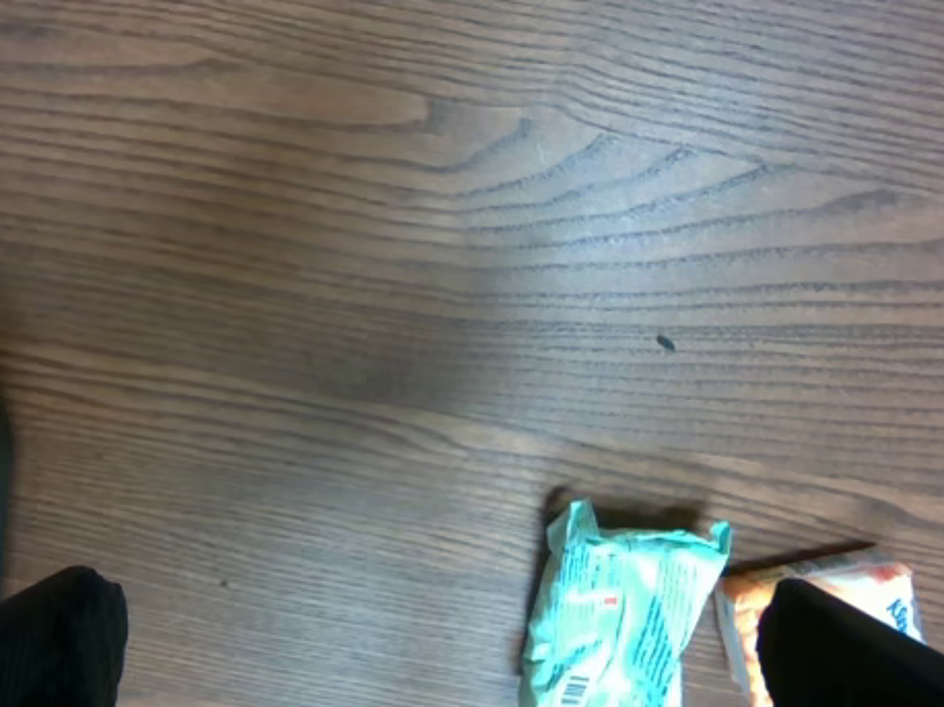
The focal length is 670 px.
How far are the pincers' tips from the teal packet?
The fingertips are 19.6 centimeters from the teal packet.

